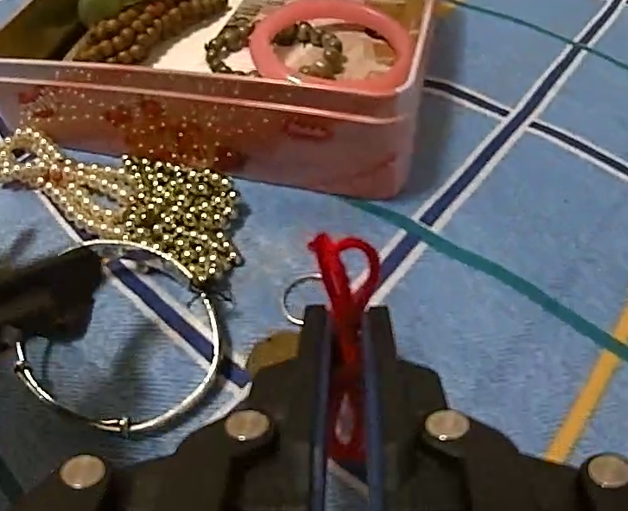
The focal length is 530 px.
Between the spot at pixel <193, 366> and the spot at pixel <89, 245>, the one more in the foreground is the spot at pixel <193, 366>.
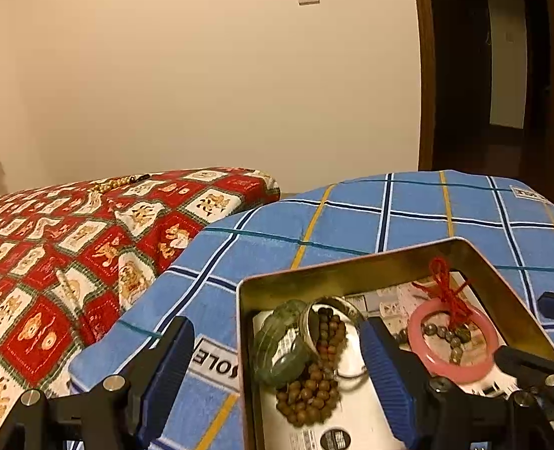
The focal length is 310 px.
Between the spot at pixel <94, 105> and the spot at pixel <90, 42>, the one more in the foreground is the spot at pixel <90, 42>.
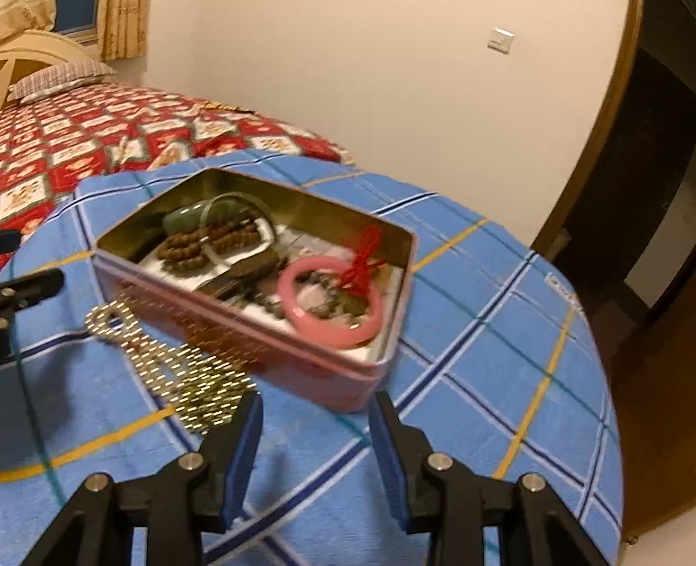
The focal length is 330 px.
Between the spot at pixel <553, 443> and the spot at pixel <262, 151>, the one more in the foreground is the spot at pixel <553, 443>.
